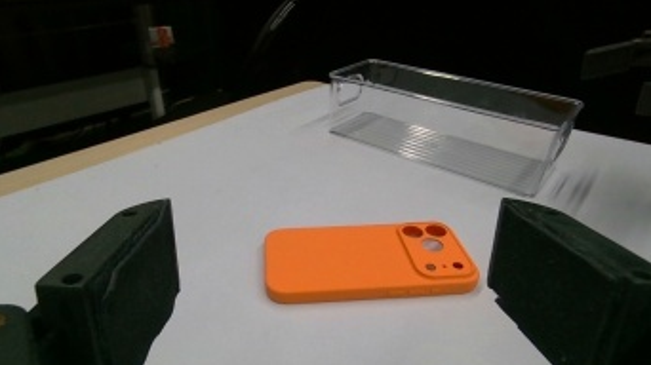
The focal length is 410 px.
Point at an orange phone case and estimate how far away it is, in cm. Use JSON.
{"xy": [379, 261], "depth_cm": 30.3}
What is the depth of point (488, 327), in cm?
27.0
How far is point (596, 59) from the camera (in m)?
0.36
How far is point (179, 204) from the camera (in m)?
0.39
